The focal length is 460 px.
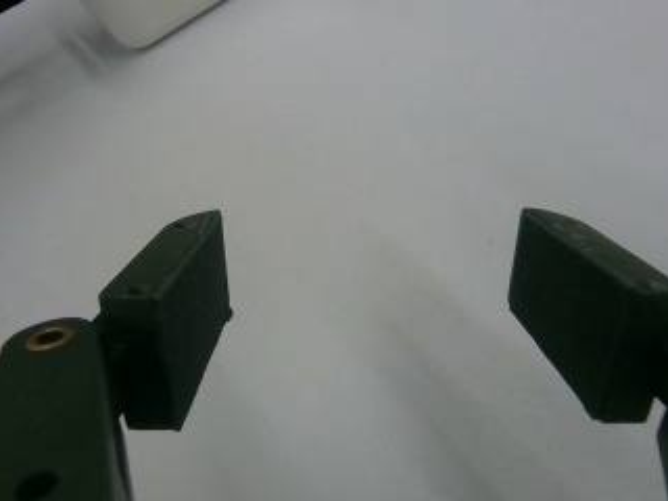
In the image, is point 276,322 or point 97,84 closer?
point 276,322

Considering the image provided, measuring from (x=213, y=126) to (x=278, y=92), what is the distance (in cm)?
4.4

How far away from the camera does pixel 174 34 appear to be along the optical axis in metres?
0.35

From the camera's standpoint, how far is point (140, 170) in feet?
0.88

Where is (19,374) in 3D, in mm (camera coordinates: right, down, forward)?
(-43, 17, 62)

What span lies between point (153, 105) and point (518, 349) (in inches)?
10.55

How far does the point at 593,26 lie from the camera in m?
0.24

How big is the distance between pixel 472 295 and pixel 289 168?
0.12 meters

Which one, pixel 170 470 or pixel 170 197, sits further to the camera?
pixel 170 197

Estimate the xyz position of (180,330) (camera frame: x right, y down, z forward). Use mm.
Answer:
(-26, 14, 78)

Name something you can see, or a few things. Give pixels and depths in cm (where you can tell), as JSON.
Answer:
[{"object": "white bin", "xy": [147, 17]}, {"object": "table", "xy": [397, 134], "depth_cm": 23.0}]

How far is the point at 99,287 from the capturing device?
8.81 inches

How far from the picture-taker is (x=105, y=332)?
7.2 cm

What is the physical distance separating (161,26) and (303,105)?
152 millimetres

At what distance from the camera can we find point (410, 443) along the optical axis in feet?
0.49

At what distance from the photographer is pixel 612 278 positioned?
0.07 metres

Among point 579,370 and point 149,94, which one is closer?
point 579,370

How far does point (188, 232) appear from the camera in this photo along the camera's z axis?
0.09m
